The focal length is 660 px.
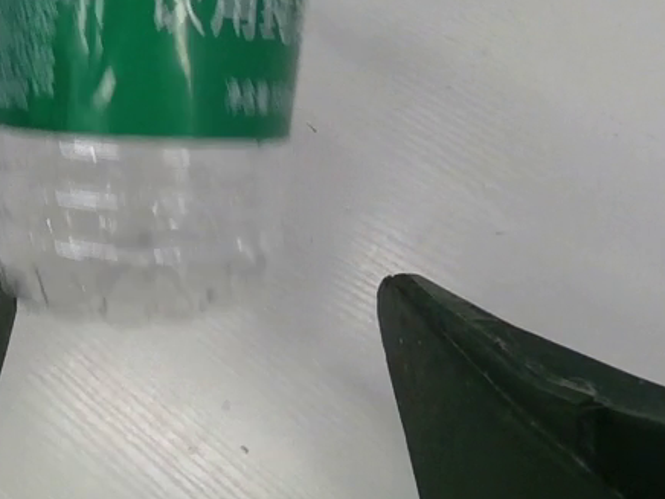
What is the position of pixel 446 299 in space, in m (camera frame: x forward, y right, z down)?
(0.129, 0.020, 0.009)

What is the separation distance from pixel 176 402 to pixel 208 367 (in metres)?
0.024

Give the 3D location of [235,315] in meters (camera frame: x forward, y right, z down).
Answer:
(0.343, -0.051, 0.034)

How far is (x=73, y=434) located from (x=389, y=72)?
25.6 cm

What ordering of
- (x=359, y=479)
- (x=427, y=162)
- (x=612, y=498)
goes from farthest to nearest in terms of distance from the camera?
1. (x=427, y=162)
2. (x=359, y=479)
3. (x=612, y=498)

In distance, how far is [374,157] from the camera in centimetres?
35.4

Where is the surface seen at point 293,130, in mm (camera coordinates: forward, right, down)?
(358, -22, -65)

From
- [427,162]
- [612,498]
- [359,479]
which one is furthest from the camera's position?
[427,162]

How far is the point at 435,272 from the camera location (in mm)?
343

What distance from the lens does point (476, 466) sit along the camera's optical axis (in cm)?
10.7

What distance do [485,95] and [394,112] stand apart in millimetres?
47

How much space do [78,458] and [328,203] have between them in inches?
7.38

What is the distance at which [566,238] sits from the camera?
344mm

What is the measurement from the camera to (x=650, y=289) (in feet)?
1.113

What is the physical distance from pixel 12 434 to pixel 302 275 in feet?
0.585

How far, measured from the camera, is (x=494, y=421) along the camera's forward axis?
10.0 cm

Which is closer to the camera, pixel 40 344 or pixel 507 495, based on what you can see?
pixel 507 495

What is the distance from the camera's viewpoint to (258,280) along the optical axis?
13.60 inches

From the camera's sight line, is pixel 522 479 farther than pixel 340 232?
No

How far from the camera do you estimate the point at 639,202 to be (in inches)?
13.61

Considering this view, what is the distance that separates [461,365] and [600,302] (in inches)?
9.87

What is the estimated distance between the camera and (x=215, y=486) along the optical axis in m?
0.330

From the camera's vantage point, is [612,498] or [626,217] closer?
[612,498]
